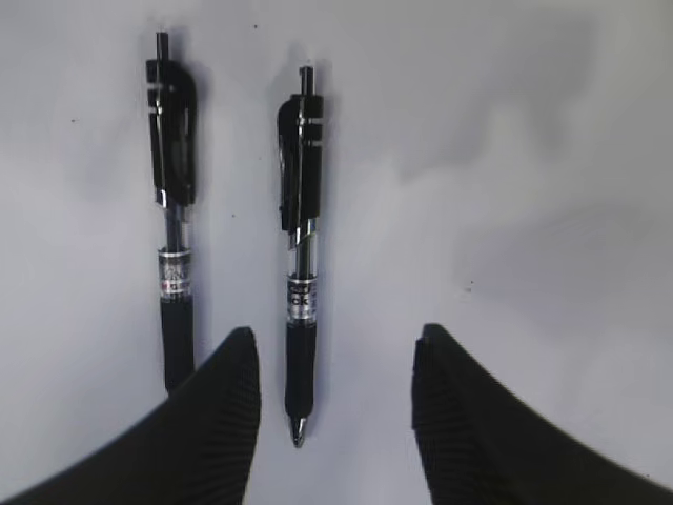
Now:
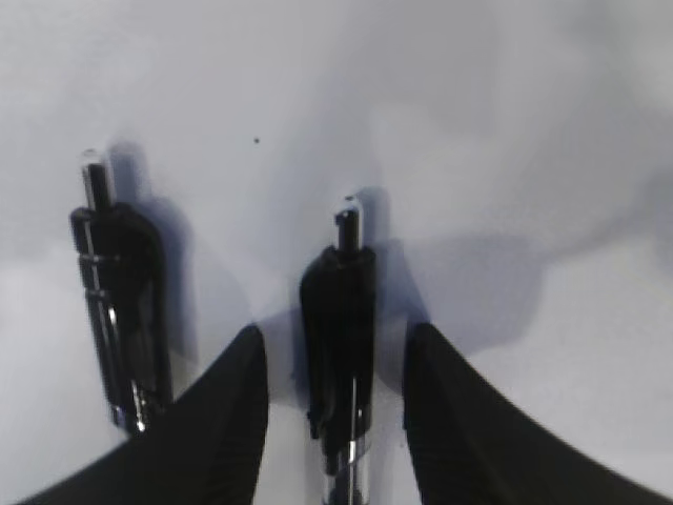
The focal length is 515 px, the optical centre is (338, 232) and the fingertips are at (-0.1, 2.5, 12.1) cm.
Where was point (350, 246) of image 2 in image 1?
[308, 90]
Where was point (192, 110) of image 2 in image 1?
out of view
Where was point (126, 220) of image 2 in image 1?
[178, 65]
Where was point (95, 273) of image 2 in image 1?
[158, 95]
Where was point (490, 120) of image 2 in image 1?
out of view
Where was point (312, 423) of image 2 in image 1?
[283, 215]
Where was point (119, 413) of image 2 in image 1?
[163, 195]
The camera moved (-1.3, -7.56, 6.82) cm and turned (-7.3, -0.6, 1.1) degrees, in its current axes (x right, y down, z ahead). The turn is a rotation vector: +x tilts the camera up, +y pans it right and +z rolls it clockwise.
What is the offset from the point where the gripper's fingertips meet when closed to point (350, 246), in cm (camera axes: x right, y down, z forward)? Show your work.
Match in image 1: (308, 90)
Lens distortion: small
Without the rotation = (308, 90) rotated by (7.3, 0.6, -1.1) degrees = (309, 17)
Parallax in y = 17 - 246 = -229 px
Pixels from centre = 17 - 232 = -215 px
Depth = (focal length * move down - pixels from centre * move ahead) / parallax = (515 * (-7.56) - (-215) * 6.82) / (-229) = (-3893.4 - (-1466.3)) / (-229) = -2427.1 / (-229) = 10.6 cm
Right of the camera = (x - centre x) * depth / focal length = (350 - 338) * 10.6 / 515 = 0.2 cm
Down from the camera = (y - centre y) * depth / focal length = (246 - 232) * 10.6 / 515 = 0.3 cm
Offset = (right, down, depth) - fingertips = (0.2, 0.3, 10.6) - (-0.1, 2.5, 12.1) = (0.3, -2.2, -1.5) cm
Is that point where the fingertips would close? no
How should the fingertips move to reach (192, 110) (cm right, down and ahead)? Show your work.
Match in image 1: out of view, so can't triangulate
Depth by eye: about 10.1 cm
Right of the camera = (x - centre x) * depth / focal length = (192 - 338) * 10.1 / 515 = -2.9 cm
Down from the camera = (y - centre y) * depth / focal length = (110 - 232) * 10.1 / 515 = -2.4 cm
Offset = (right, down, depth) - fingertips = (-2.9, -2.4, 10.1) - (-0.1, 2.5, 12.1) = (-2.8, -4.9, -2.0) cm
Is that point where the fingertips would close? no
